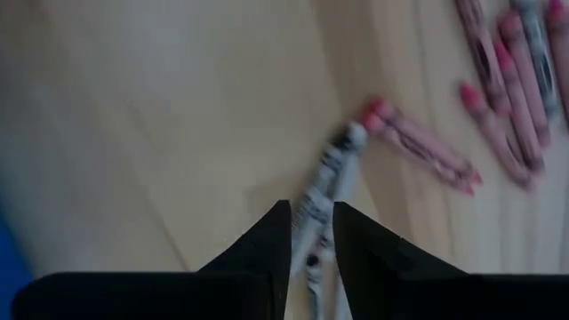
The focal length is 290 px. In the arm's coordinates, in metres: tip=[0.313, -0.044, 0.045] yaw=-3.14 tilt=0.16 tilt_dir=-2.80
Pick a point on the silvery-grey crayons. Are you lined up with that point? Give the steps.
Silvery-grey crayons: at (324, 181)
Going straight down, the gripper lands at: (290, 166)
Gap right in the image ≈ 0.019 m
Gap up in the image ≈ -0.008 m
Image right, in the arm's axes = (cos(yaw), sin(yaw)) = (cos(-3.14), sin(-3.14)) = (-1.000, -0.002)
Image up, in the arm's axes = (-sin(yaw), cos(yaw)) = (0.002, -1.000)
Move = gap right × image right + gap up × image up = 0.019 × (-1.000, -0.002) + (-0.008) × (0.002, -1.000) = (-0.019, 0.008) m
Goal = tip + move = (0.313, -0.044) + (-0.019, 0.008) = (0.294, -0.036) m
Distance to move = √((-0.019)² + 0.008²) = 0.021 m
Lined up (within 0.02 m)? 0.021 ≥ 0.02, so no
